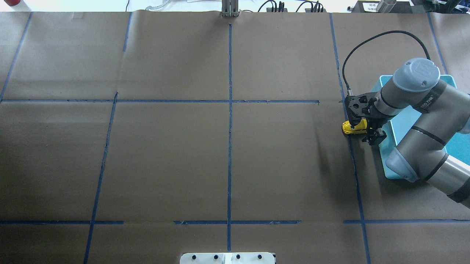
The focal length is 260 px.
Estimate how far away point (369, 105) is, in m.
0.68
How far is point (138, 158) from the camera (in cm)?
82.5
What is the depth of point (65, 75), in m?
0.93
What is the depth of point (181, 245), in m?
0.73
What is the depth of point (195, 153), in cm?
83.0
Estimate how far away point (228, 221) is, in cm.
75.8
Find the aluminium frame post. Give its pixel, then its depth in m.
(230, 8), 0.992 m
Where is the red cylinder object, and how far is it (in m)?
(10, 2), 1.166 m
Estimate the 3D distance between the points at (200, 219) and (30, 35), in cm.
95.7
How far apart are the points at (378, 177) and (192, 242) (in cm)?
60.0
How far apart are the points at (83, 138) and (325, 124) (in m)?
0.81
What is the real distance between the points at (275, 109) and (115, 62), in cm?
61.1
